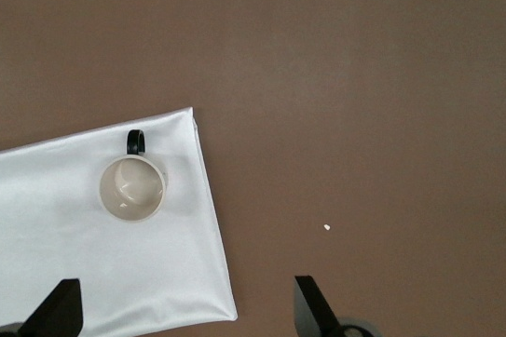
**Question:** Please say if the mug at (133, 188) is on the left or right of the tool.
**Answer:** Left

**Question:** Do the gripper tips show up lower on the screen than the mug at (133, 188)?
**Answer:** Yes

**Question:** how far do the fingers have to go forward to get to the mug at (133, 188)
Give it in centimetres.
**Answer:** 41.0 centimeters

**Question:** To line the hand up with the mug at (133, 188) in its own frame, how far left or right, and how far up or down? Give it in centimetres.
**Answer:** Left 11.1 centimeters, down 4.7 centimeters

